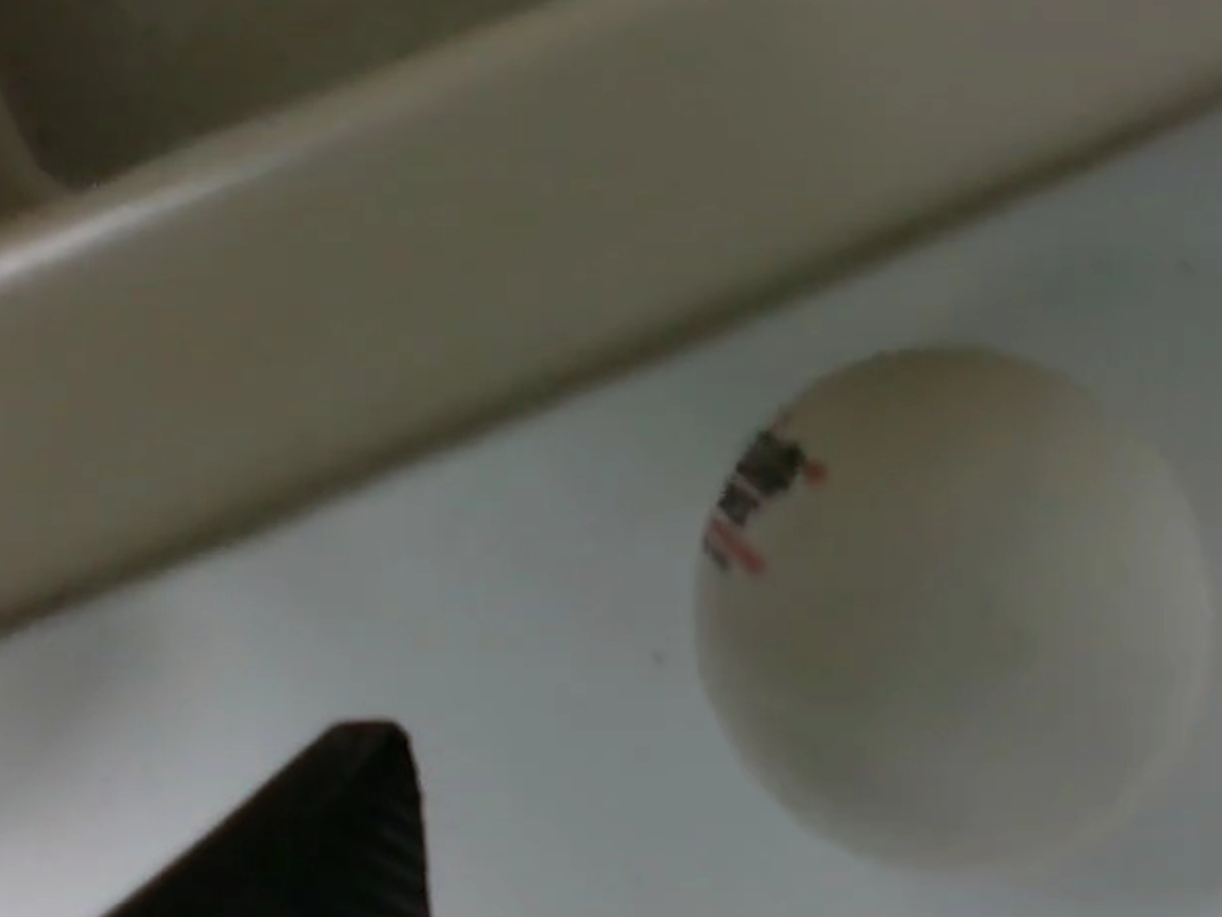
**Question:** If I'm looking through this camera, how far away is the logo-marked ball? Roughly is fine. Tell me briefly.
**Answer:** 13 cm or so.

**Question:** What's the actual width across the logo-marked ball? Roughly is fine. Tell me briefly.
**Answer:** Somewhere near 4 cm.

